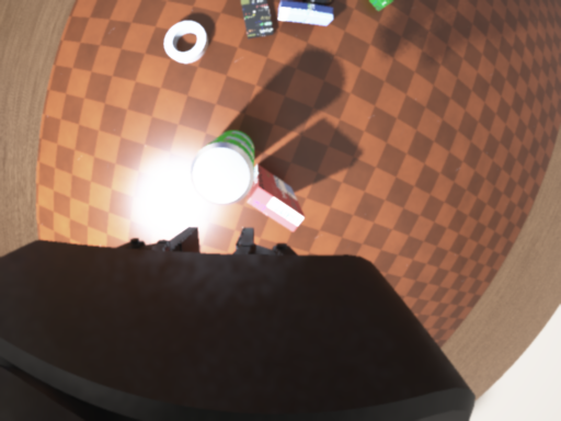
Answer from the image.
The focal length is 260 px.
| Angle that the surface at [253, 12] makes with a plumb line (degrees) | 90 |
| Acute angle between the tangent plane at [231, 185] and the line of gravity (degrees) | 90 |
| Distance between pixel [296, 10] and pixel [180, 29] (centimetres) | 13.8 |
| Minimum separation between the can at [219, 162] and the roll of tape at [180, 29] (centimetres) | 10.2 |
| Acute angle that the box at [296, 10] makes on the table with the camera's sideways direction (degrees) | 4 |
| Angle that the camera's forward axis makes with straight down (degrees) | 22 |
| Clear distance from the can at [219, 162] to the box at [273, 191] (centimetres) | 0.9 |
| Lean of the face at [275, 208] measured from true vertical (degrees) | 90 |
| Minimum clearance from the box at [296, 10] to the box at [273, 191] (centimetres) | 19.2 |
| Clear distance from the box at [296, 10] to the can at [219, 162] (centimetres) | 15.4 |
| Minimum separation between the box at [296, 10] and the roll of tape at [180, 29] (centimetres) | 9.0 |
